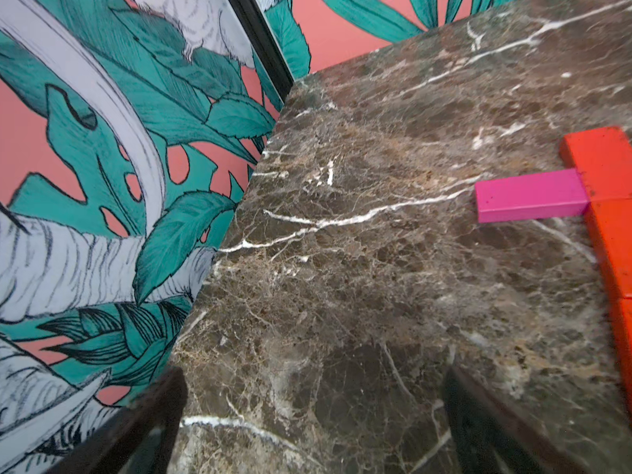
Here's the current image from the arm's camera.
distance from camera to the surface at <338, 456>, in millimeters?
170 mm
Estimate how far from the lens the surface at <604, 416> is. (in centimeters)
13.4 cm
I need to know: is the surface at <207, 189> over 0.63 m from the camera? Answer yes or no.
no
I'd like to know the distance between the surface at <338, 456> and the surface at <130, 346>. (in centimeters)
24.1 cm
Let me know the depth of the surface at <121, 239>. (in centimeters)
27.5 cm
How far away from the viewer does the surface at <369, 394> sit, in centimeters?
18.0 cm
